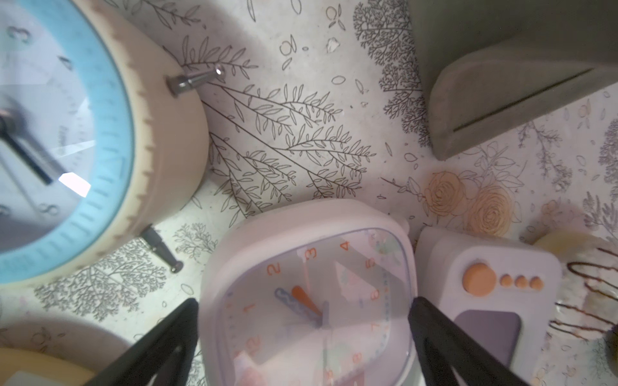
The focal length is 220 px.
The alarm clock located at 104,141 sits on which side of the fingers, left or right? left
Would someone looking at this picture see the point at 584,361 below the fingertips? yes
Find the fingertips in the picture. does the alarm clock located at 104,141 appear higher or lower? higher
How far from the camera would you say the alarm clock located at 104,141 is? 5.3 cm
